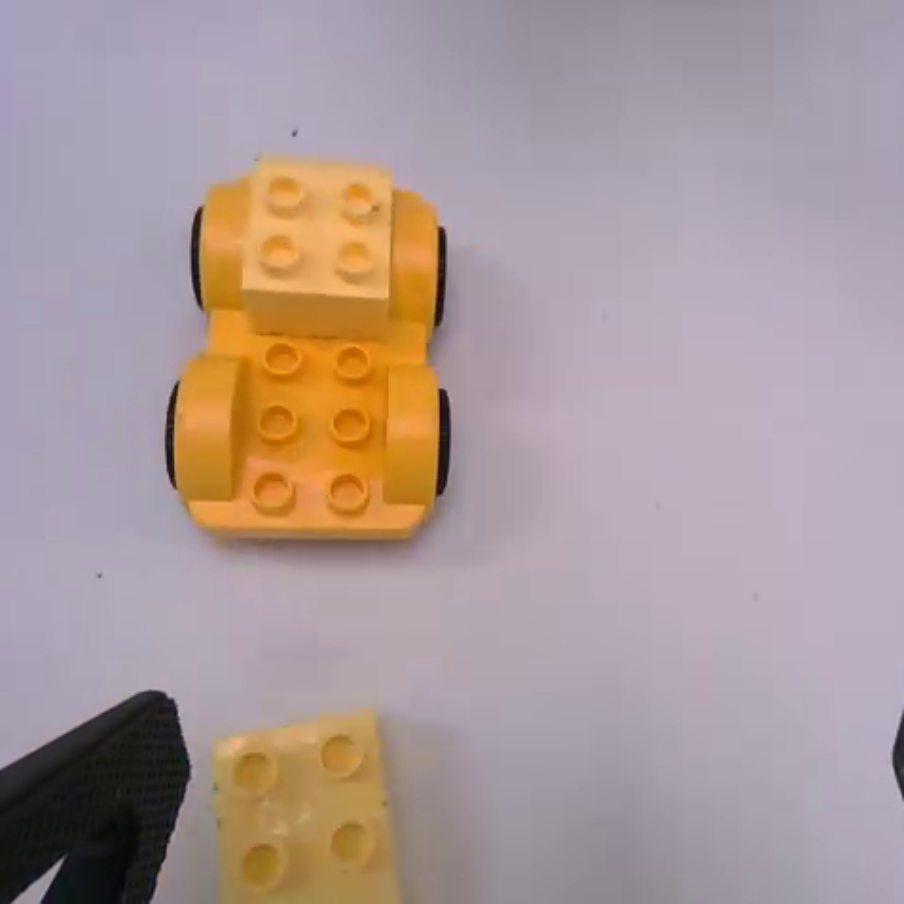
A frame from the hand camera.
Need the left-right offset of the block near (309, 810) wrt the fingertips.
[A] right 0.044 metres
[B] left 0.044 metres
B

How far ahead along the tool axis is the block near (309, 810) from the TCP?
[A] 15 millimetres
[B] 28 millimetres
B

